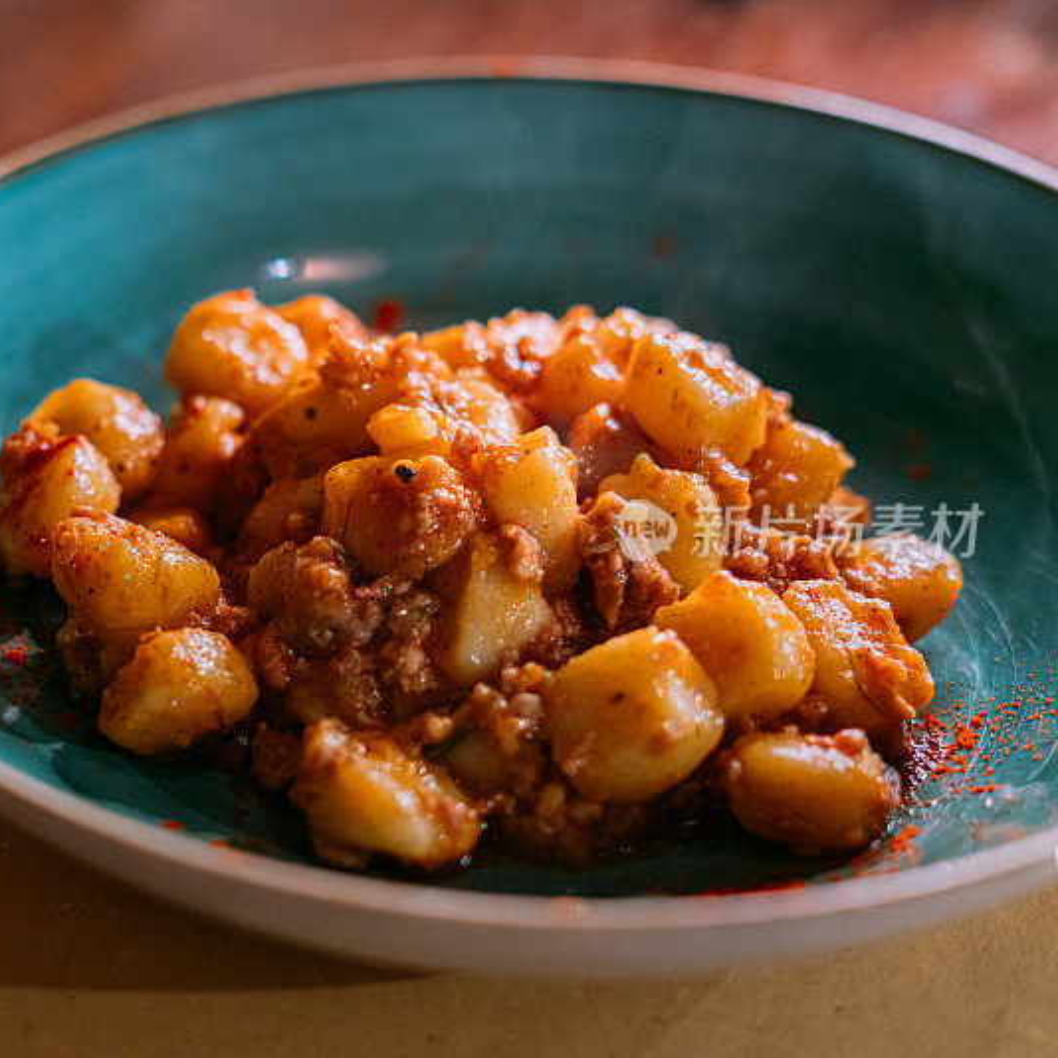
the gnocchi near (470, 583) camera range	30.1 centimeters.
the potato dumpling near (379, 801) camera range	27.9 centimeters.
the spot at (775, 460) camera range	33.6 centimeters.
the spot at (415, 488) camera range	30.2 centimeters.
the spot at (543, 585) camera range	30.8 centimeters.
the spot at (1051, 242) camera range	36.9 centimeters.
